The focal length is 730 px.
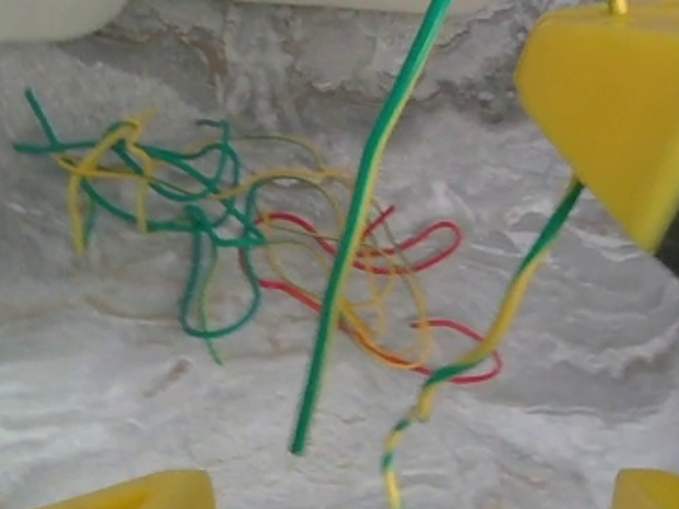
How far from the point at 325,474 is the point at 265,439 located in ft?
0.11

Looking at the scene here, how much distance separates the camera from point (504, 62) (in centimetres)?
49.7

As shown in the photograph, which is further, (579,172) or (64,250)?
(64,250)

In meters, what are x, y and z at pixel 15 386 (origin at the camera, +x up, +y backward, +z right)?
(-0.052, -0.301, -0.127)

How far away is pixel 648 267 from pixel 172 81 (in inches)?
13.16

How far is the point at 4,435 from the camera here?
0.29 metres

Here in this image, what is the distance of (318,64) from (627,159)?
1.091 ft

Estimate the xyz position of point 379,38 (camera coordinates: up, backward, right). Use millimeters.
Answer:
(135, -452, 25)

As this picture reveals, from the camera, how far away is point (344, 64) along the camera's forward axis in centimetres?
43.2

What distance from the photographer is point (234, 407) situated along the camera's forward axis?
33.5cm

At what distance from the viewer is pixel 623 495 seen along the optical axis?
0.288ft

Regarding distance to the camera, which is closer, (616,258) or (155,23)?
(155,23)

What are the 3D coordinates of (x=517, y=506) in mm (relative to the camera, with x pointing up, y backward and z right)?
(-133, -383, 94)

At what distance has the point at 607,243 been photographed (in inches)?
18.96

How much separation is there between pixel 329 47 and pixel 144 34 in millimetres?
107

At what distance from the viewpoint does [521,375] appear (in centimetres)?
41.3

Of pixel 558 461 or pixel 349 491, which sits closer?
pixel 349 491

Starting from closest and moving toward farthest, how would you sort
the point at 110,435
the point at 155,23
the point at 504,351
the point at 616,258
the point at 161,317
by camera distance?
the point at 110,435
the point at 161,317
the point at 155,23
the point at 504,351
the point at 616,258

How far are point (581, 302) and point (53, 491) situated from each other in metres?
0.31

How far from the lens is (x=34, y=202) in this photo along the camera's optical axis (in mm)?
328

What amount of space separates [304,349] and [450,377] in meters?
0.08

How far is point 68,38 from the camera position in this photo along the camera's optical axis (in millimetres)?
348

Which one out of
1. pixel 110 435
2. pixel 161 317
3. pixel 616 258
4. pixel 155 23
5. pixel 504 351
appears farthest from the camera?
pixel 616 258
